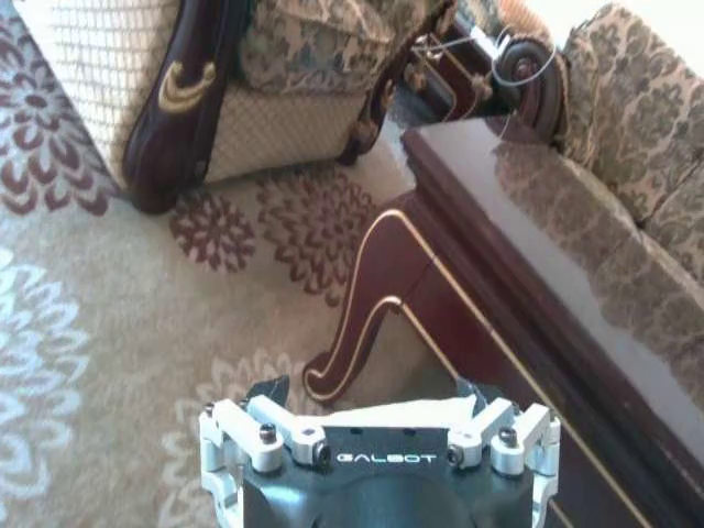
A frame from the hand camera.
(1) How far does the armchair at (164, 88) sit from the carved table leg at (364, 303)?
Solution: 49.1 cm
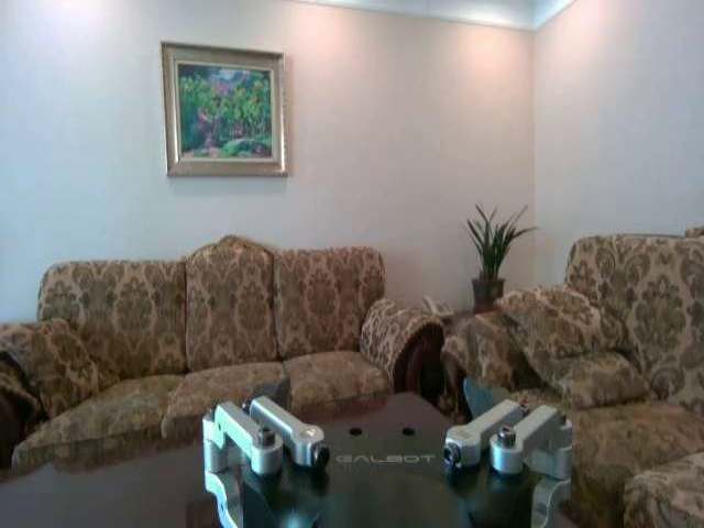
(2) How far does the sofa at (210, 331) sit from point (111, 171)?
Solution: 104.4 cm
